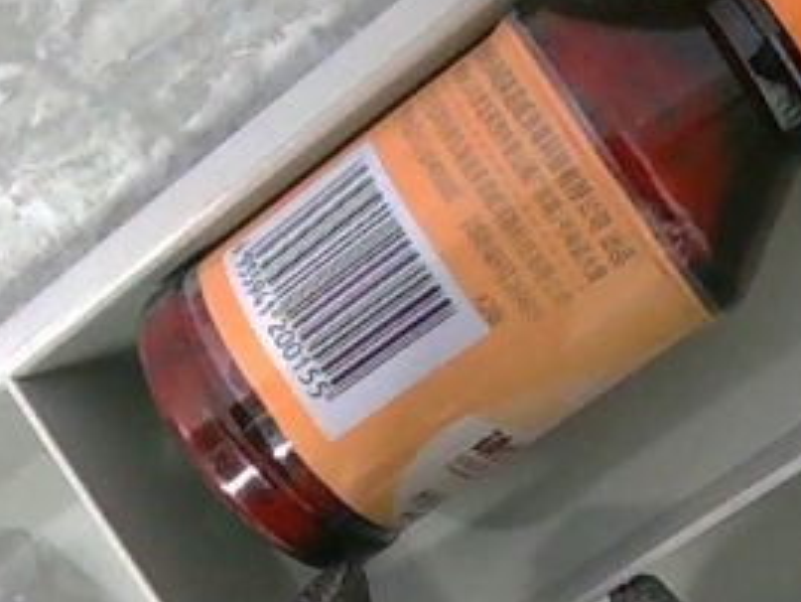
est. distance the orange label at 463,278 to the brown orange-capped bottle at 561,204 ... 0.013 m.
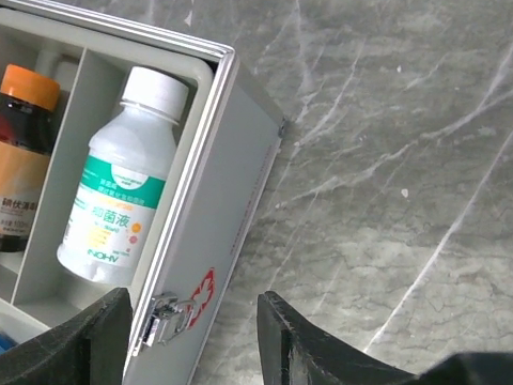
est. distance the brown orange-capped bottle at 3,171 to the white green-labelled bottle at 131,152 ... 0.080 m.
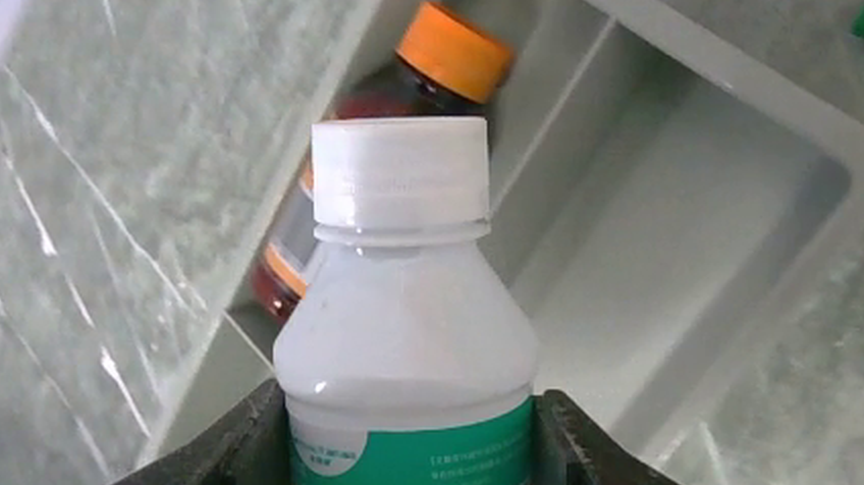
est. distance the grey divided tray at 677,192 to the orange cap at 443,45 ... 0.073 m.
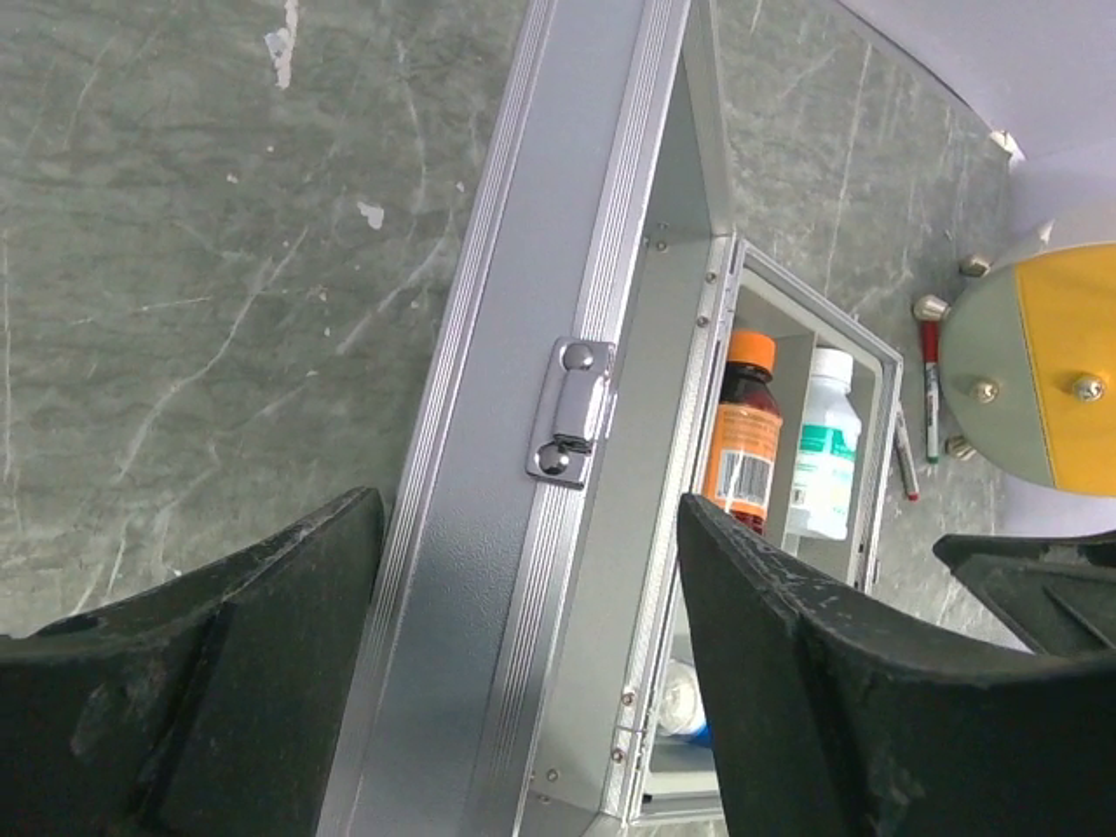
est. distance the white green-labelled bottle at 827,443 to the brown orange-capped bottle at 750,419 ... 0.066 m.
